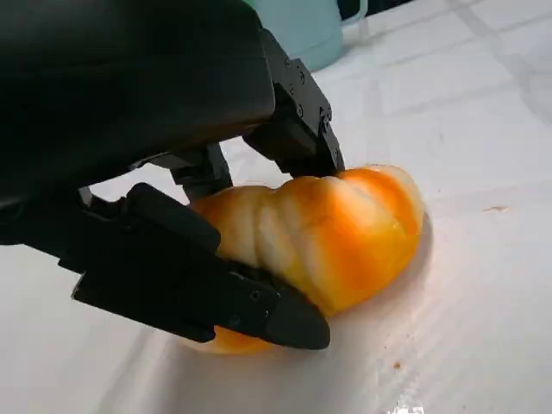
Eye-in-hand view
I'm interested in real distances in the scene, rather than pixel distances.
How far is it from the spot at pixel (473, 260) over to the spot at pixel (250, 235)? 3.4 inches
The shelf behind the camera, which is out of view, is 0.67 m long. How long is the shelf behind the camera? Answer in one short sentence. The shelf behind the camera is 0.67 m long.
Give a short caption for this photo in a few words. Robot gripper holding a bread roll
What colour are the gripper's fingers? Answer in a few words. They are black.
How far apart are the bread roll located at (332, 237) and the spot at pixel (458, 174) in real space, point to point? 3.5 inches
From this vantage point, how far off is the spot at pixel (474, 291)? 4.7 inches
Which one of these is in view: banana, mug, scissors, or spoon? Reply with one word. Mug
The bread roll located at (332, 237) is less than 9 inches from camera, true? yes
